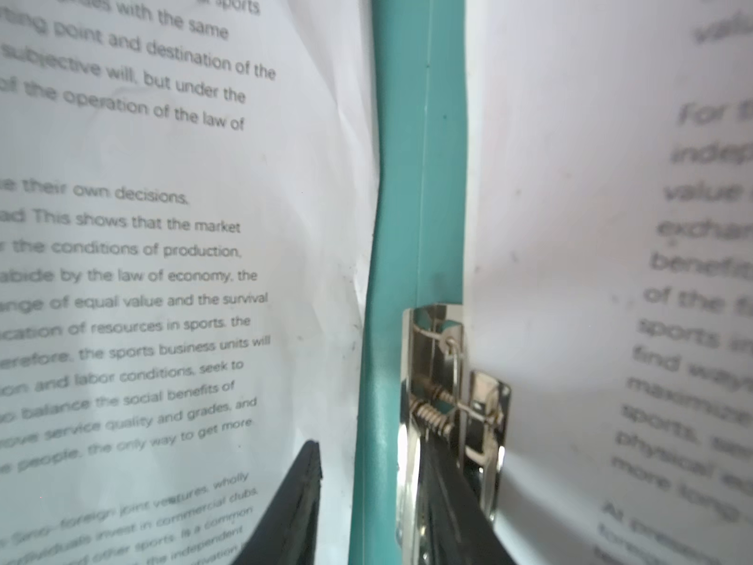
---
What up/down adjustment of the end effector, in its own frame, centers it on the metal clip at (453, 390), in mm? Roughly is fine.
Up: 10 millimetres
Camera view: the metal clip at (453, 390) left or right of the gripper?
Right
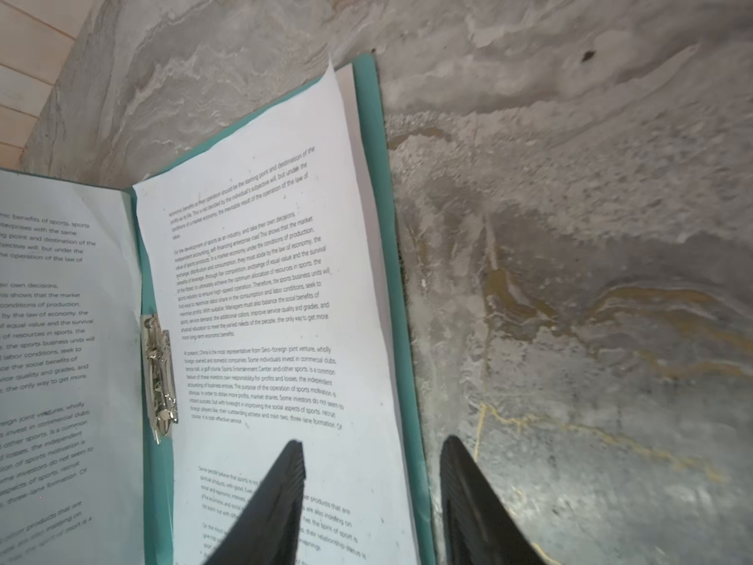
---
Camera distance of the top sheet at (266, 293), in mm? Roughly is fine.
198 millimetres
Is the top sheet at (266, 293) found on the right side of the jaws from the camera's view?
No
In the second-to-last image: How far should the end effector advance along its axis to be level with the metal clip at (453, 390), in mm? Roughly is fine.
15 millimetres
